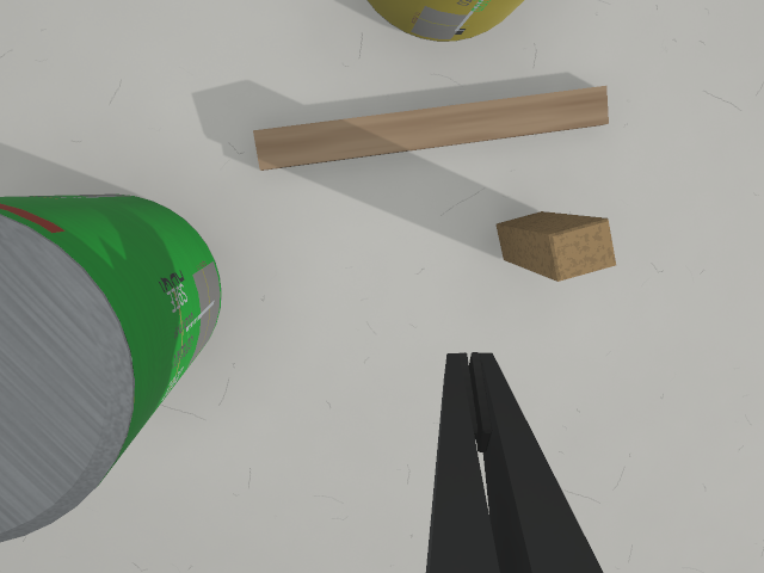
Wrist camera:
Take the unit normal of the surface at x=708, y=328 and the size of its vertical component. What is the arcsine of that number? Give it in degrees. 90°
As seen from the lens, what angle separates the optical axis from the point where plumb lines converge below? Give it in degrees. 12°
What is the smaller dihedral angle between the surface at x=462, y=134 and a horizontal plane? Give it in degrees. 0°
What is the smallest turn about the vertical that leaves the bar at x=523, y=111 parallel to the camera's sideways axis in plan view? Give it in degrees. 8°
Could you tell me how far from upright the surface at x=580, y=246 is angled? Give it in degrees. 90°
